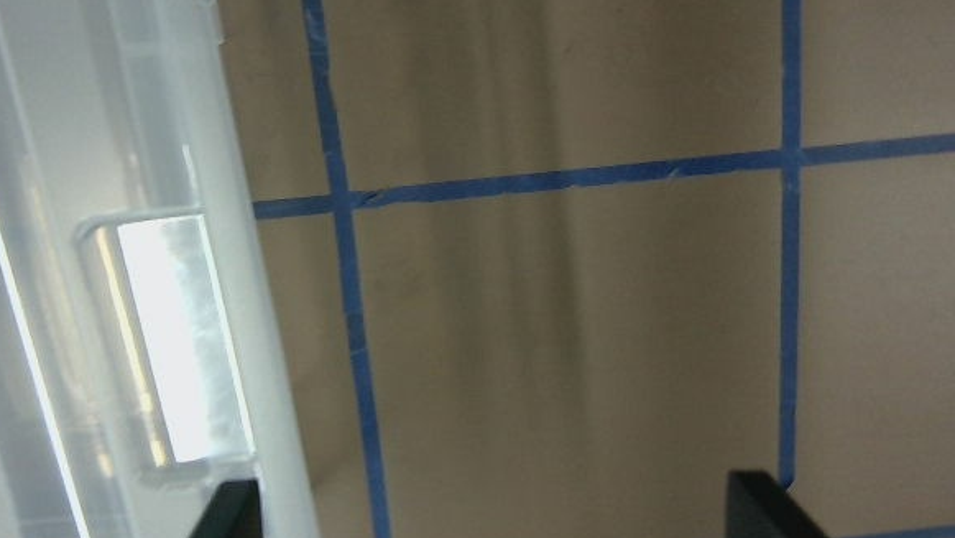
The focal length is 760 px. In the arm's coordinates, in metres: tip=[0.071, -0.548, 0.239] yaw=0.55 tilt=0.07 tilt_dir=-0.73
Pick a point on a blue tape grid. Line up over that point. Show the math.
Blue tape grid: pixel (788, 158)
Spot straight below the gripper: (447, 254)
Gap right in the image ≈ 0.179 m
Gap up in the image ≈ 0.047 m
Image right, in the arm's axes = (cos(yaw), sin(yaw)) = (cos(0.55), sin(0.55)) = (0.853, 0.523)
Image up, in the arm's axes = (-sin(yaw), cos(yaw)) = (-0.523, 0.853)
Move = gap right × image right + gap up × image up = 0.179 × (0.853, 0.523) + 0.047 × (-0.523, 0.853) = (0.128, 0.134) m
Target = tip + move = (0.071, -0.548) + (0.128, 0.134) = (0.199, -0.414) m
Distance to move = √(0.128² + 0.134²) = 0.185 m
Lined up before the move (within 0.02 m)? 0.185 ≥ 0.02, so no
